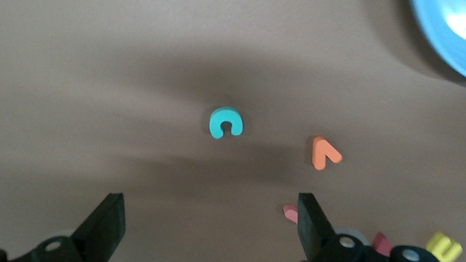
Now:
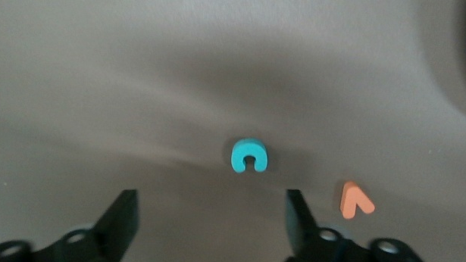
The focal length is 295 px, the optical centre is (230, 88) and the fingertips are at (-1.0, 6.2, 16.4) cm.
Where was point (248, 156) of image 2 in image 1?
[224, 122]
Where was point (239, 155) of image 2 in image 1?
[216, 123]
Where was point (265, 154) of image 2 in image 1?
[240, 119]
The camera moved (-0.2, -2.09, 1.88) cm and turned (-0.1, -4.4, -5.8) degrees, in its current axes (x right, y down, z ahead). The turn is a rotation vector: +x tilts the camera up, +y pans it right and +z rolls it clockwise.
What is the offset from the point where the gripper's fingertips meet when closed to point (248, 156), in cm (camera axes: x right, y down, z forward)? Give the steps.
In image 1: (224, 122)
Lens distortion: small
Without the rotation = (224, 122) rotated by (0.1, 4.4, 5.8) degrees = (243, 122)
Shift in y = 122 - 156 = -34 px
Pixels from centre = 122 - 88 = 34 px
Depth = (focal length * move down - pixels from centre * move ahead) / shift = (295 * (-2.09) - 34 * 1.88) / (-34) = (-616.55 - 63.92) / (-34) = -680.47 / (-34) = 20.0 cm
Right of the camera = (x - centre x) * depth / focal length = (248 - 230) * 20.0 / 295 = 1.2 cm
Down from the camera = (y - centre y) * depth / focal length = (156 - 88) * 20.0 / 295 = 4.6 cm
From the fingertips = (right, down, depth) - fingertips = (1.2, 4.6, 20.0) - (-1.0, 6.2, 16.4) = (2.2, -1.6, 3.6) cm
Between the fingers? no
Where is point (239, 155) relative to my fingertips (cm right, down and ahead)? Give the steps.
In image 1: (216, 123)
Lens distortion: small
Without the rotation = (216, 123) rotated by (0.1, 4.4, 5.8) degrees = (235, 122)
Shift in y = 122 - 155 = -33 px
Pixels from centre = 122 - 88 = 34 px
Depth = (focal length * move down - pixels from centre * move ahead) / shift = (295 * (-2.09) - 34 * 1.88) / (-33) = (-616.55 - 63.92) / (-33) = -680.47 / (-33) = 20.6 cm
Right of the camera = (x - centre x) * depth / focal length = (239 - 230) * 20.6 / 295 = 0.6 cm
Down from the camera = (y - centre y) * depth / focal length = (155 - 88) * 20.6 / 295 = 4.7 cm
From the fingertips = (right, down, depth) - fingertips = (0.6, 4.7, 20.6) - (-1.0, 6.2, 16.4) = (1.6, -1.5, 4.2) cm
Between the fingers? no
